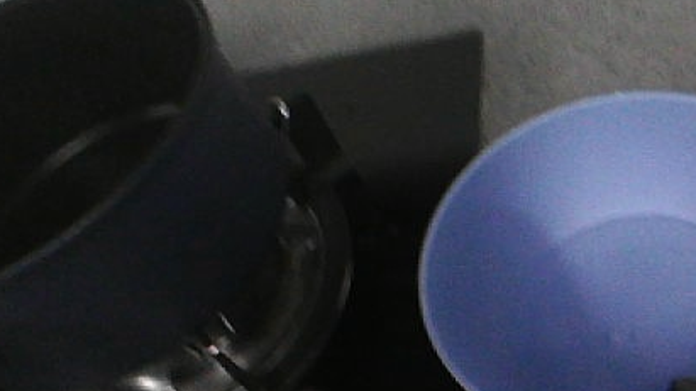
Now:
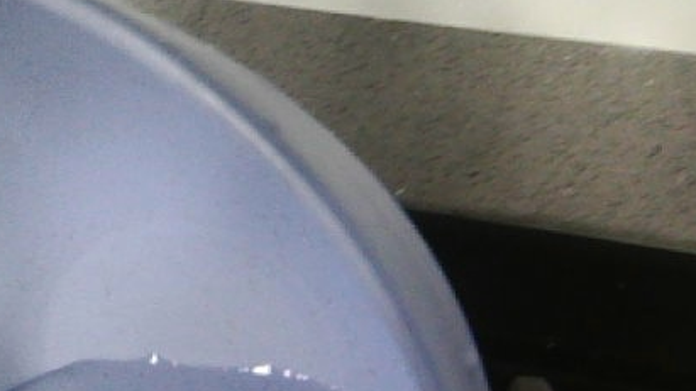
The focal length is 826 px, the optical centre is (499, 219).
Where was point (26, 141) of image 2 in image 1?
out of view
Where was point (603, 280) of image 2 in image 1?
[387, 68]
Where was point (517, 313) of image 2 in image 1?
[328, 105]
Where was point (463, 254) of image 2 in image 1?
[286, 84]
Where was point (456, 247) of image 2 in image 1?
[281, 82]
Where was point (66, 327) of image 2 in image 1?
out of view
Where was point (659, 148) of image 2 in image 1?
out of view
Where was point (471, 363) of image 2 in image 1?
on the gripper
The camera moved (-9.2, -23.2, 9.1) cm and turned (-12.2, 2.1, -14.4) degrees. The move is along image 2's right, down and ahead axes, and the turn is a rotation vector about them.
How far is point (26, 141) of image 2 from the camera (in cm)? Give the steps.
Same point in image 1: out of view, so can't triangulate
Depth by eye ≈ 14.6 cm
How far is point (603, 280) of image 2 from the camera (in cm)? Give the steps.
Same point in image 1: (387, 68)
Lens distortion: small
Corrected for the turn = (387, 68) rotated by (12.2, -2.1, 14.4) degrees = (415, -153)
Shift in y = -153 - 280 = -433 px
Pixels from centre = -153 - 219 = -372 px
Depth = (focal length × move down - pixels from centre × move ahead) / shift = (826 × (-23.2) - (-372) × 9.1) / (-433) = (-19163.2 - (-3385.2)) / (-433) = -15778 / (-433) = 36.4 cm
